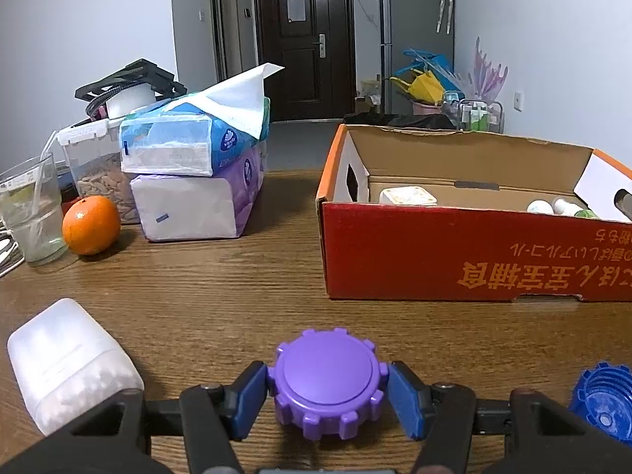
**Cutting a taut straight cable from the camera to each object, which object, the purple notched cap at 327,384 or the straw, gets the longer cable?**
the straw

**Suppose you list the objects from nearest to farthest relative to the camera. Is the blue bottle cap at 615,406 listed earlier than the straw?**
yes

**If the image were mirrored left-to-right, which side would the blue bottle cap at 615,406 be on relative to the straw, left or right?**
left

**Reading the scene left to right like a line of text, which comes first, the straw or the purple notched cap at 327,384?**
the straw

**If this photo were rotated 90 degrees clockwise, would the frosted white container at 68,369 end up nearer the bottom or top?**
top

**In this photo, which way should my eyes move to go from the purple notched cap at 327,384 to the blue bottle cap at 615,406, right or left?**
right

